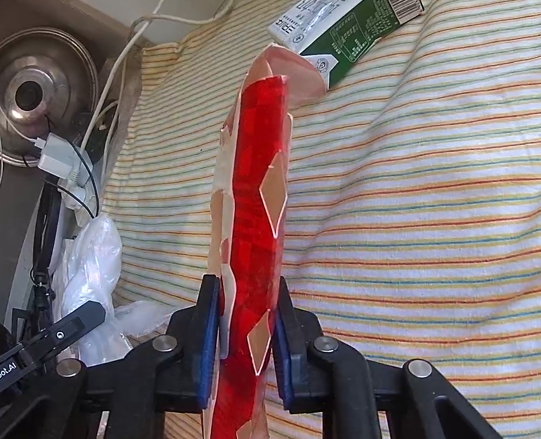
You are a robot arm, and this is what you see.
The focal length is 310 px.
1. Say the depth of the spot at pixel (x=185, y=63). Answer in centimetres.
36
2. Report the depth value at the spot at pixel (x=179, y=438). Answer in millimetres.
199
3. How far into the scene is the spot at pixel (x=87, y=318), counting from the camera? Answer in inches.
7
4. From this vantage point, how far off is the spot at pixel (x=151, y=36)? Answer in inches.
14
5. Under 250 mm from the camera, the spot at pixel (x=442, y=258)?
yes
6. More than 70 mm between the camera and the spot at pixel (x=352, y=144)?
yes
